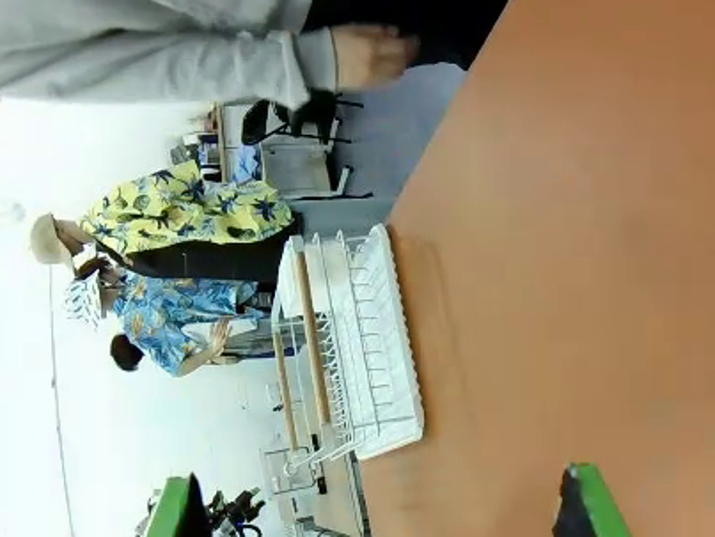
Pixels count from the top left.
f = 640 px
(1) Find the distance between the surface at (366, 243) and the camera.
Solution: 92.3 cm
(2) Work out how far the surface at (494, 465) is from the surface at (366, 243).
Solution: 38.8 cm
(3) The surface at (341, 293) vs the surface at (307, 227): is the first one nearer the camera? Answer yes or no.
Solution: yes
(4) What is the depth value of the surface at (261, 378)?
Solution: 409.7 cm
